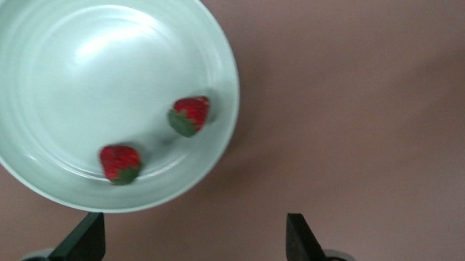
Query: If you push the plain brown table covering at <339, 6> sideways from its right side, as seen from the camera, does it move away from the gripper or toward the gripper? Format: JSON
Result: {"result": "toward the gripper"}
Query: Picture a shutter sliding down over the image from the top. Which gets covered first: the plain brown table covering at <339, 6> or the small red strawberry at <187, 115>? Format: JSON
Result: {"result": "the plain brown table covering"}
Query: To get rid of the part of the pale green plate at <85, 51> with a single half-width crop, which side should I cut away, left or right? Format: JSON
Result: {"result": "left"}
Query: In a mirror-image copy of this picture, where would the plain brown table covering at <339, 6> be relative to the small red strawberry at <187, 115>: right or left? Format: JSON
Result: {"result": "left"}
